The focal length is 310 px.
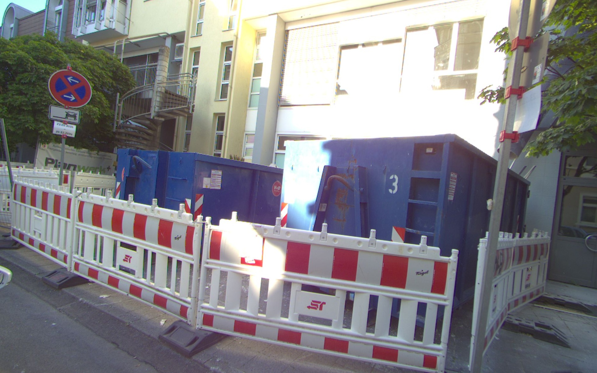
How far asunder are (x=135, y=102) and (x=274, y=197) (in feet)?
31.8

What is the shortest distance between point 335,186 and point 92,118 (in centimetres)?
897

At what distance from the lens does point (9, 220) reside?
5.87 metres

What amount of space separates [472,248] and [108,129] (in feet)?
38.0

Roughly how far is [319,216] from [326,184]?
411 mm

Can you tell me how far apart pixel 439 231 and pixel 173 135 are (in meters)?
12.9

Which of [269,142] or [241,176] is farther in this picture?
[269,142]

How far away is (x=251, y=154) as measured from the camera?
1296 cm

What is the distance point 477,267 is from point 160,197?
4801 mm

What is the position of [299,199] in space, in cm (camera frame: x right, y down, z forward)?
(-1, 7, 438)

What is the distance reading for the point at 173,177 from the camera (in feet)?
15.6

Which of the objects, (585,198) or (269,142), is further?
(585,198)

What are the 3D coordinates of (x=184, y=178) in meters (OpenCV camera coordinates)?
(-1.72, -0.23, 4.60)

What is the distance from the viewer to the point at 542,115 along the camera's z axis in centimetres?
156

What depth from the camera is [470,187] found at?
376cm

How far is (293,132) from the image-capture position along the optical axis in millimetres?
11914

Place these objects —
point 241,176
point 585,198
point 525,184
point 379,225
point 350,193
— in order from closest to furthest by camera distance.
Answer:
point 379,225 → point 350,193 → point 241,176 → point 525,184 → point 585,198

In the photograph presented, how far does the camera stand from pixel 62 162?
32.6ft

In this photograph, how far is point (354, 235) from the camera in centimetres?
371

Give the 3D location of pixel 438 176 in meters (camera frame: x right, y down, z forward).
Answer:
(1.41, -0.18, 3.10)

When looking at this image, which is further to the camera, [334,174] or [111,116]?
[111,116]

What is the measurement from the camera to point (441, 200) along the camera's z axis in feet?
10.1

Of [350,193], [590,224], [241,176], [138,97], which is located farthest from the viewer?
[138,97]
